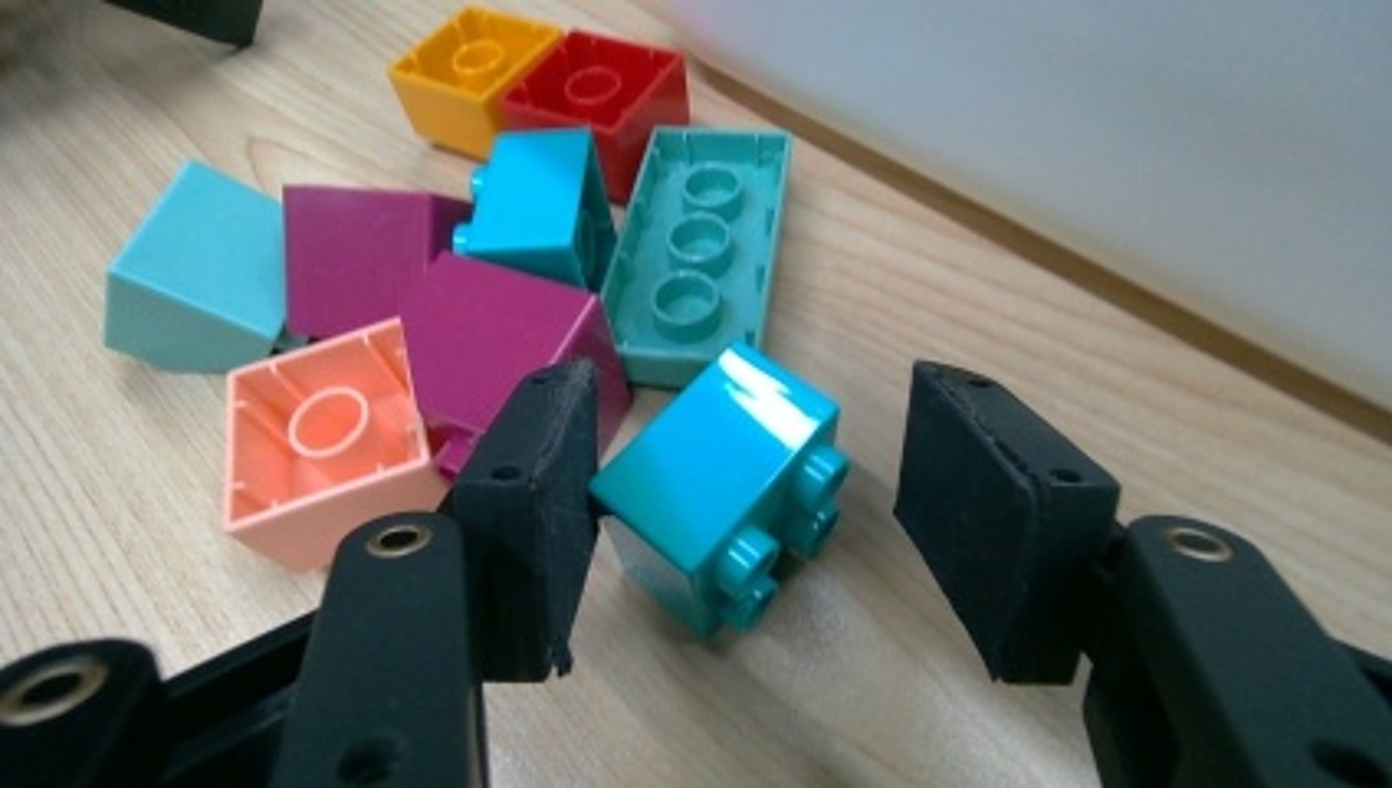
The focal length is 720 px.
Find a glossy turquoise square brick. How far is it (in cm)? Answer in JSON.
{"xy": [195, 274], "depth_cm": 13.6}
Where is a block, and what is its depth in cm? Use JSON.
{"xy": [717, 487], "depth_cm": 8.6}
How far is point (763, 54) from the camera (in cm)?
16.3
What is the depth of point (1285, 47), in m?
0.090
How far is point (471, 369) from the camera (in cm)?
10.7
